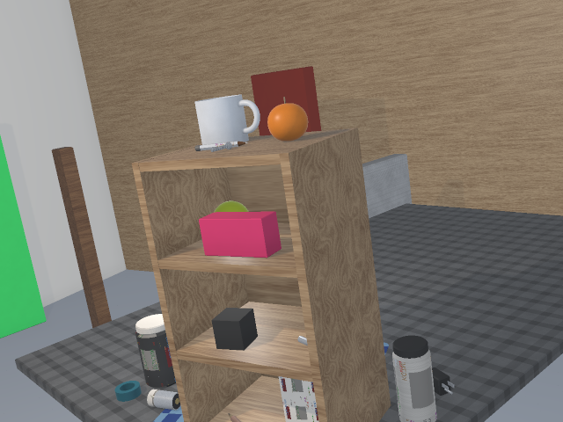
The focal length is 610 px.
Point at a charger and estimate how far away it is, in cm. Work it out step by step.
Location: (442, 382)
Edge pixels: (442, 372), (444, 394)
Apparent size = sqrt((444 - 442)**2 + (394 - 372)**2) = 22 px
True size ~ 3.9 cm
Depth = focal length * true size / apparent size = 610 * 3.9 / 22 = 108.1 cm
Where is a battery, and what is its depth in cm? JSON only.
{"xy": [164, 399], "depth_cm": 118.8}
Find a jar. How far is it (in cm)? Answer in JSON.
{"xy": [155, 352], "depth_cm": 126.8}
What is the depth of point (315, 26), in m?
3.412
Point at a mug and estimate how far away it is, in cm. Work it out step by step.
Location: (225, 120)
Edge pixels: (225, 97), (232, 140)
Apparent size = sqrt((232 - 225)**2 + (140 - 97)**2) = 44 px
True size ~ 7.2 cm
Depth = focal length * true size / apparent size = 610 * 7.2 / 44 = 99.8 cm
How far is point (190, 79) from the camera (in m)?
4.004
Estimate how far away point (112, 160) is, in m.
4.631
